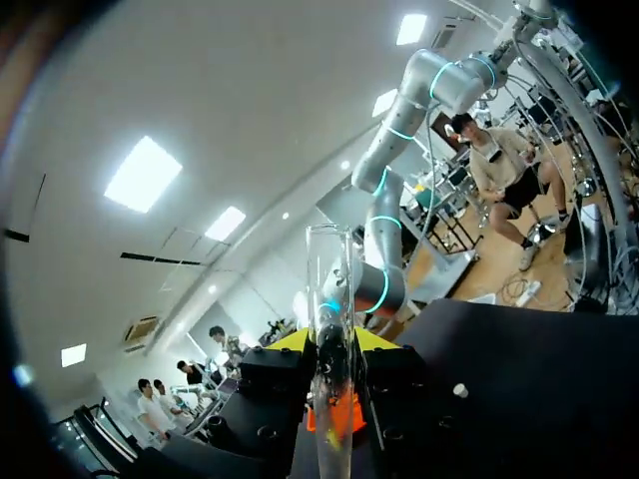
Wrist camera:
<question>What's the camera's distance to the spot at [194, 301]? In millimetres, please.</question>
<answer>I'd estimate 3763 mm.</answer>
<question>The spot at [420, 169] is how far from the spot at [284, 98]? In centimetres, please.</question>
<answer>They're about 464.9 cm apart.</answer>
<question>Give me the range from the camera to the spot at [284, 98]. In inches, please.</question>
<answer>Estimated at 71.1 in.</answer>
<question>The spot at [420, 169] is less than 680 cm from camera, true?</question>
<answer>yes</answer>
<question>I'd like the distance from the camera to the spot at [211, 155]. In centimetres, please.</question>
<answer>Estimated at 172.1 cm.</answer>
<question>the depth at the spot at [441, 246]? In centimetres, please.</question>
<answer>About 314.1 cm from the camera.</answer>
